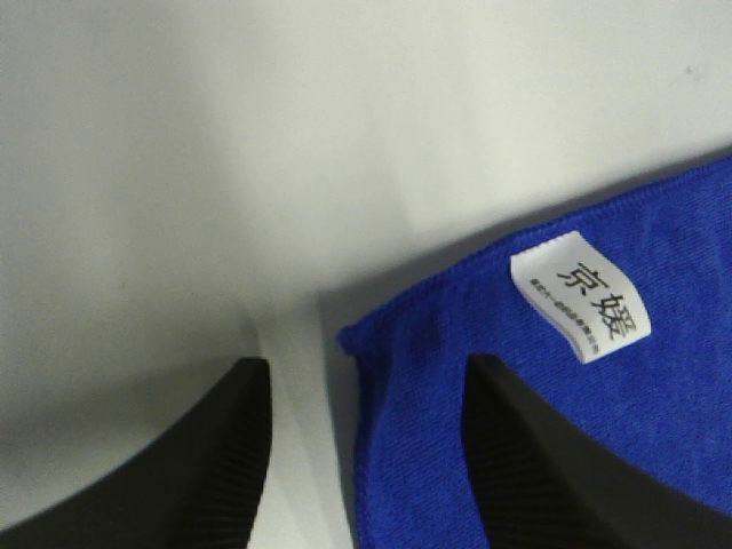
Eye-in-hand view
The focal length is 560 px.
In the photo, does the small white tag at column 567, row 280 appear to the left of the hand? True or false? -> False.
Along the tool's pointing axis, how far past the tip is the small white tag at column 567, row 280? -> 3.6 cm.
